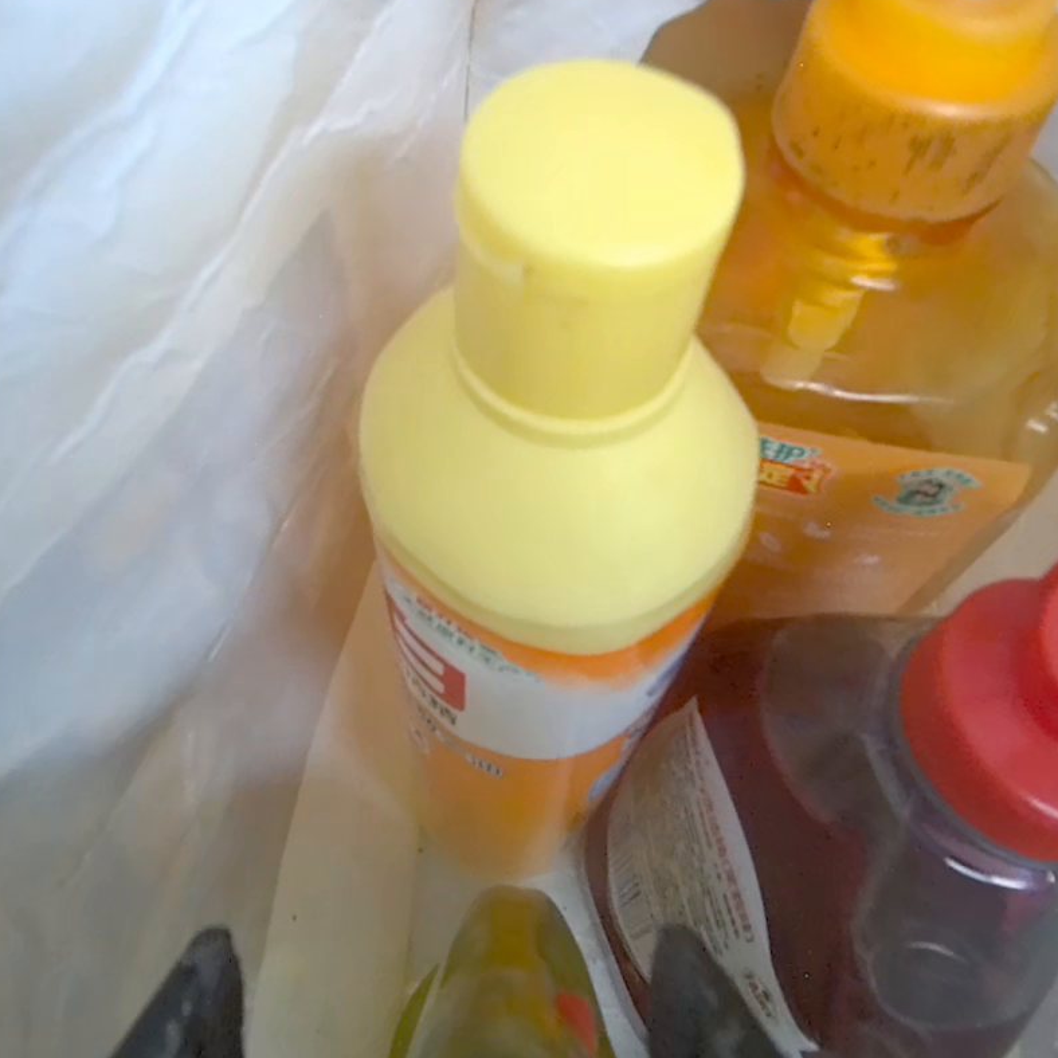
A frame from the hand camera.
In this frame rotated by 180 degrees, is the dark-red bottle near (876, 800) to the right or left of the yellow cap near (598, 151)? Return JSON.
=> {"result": "left"}
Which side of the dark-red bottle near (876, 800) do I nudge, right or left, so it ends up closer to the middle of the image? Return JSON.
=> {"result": "right"}
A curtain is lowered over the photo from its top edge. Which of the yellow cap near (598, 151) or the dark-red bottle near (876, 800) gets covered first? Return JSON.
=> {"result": "the yellow cap"}
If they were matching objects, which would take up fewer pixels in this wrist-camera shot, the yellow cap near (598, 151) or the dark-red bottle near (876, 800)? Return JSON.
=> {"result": "the dark-red bottle"}
